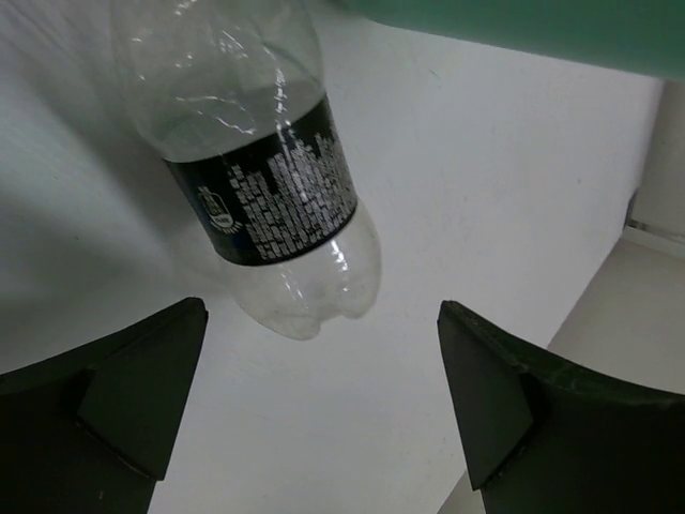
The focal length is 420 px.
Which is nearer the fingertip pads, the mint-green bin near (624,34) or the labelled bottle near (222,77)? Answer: The labelled bottle.
